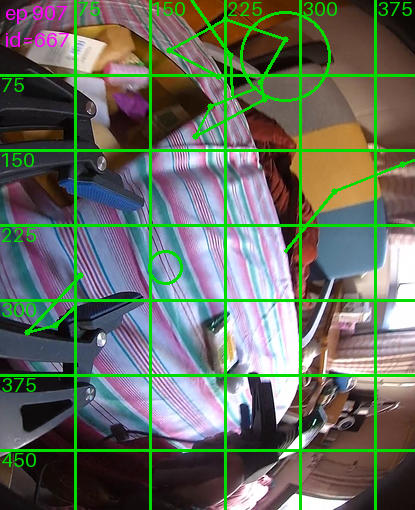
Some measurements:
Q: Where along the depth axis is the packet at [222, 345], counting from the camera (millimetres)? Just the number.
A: 275
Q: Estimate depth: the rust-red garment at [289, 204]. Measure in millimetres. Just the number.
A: 513
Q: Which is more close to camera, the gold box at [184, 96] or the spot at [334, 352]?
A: gold box at [184, 96]
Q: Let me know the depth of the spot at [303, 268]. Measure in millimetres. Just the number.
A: 586
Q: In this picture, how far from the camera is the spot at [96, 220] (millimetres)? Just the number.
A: 189
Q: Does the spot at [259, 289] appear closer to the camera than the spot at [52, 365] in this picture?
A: nope
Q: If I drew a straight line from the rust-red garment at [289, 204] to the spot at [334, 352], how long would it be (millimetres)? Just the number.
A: 1247
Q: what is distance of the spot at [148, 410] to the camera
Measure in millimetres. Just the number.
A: 201
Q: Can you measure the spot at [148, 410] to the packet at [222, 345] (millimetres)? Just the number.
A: 151
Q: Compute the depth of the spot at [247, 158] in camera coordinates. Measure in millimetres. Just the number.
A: 396
